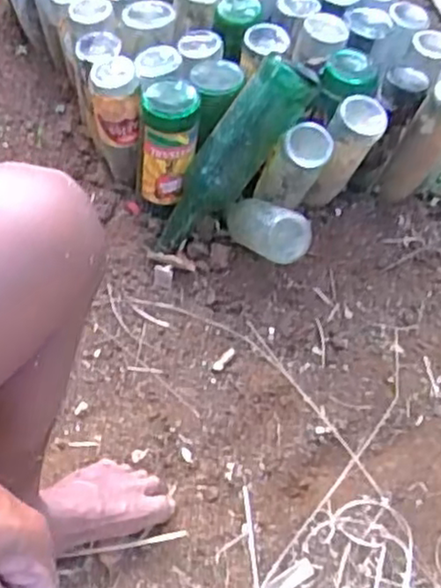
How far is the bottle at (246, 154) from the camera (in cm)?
84.5
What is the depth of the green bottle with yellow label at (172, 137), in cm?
85.4
